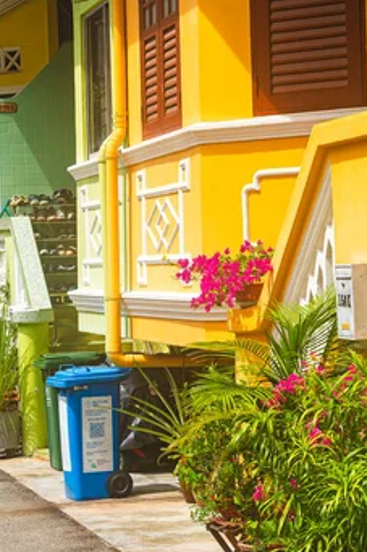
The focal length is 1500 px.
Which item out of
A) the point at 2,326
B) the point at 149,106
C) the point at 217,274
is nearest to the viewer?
the point at 217,274

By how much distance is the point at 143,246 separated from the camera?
42.0 feet

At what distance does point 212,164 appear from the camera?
36.2 feet

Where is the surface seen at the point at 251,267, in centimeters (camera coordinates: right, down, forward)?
(45, -5, 988)

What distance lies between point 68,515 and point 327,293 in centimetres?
501

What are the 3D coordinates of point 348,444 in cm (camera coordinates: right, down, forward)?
(77, 78, 703)

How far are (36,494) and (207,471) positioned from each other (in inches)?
230

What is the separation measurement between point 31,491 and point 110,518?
200cm

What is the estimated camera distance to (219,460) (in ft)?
26.6

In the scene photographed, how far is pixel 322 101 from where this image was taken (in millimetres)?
10798

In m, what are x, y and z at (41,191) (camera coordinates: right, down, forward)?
(-1.77, -1.04, 18.62)

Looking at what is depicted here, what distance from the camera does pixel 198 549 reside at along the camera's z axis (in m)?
10.9

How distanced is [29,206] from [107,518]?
5.98 meters

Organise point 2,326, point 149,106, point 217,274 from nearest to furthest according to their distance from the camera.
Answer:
1. point 217,274
2. point 149,106
3. point 2,326

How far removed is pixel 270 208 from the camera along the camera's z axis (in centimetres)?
1093

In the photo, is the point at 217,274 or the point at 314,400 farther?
the point at 217,274

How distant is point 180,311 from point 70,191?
6.87 meters

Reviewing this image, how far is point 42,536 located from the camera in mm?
11699

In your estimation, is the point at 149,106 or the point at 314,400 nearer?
the point at 314,400

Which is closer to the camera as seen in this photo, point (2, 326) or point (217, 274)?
point (217, 274)

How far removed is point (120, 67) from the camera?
13.0 m

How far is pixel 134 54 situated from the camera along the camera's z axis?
1279cm

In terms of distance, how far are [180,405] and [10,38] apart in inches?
492
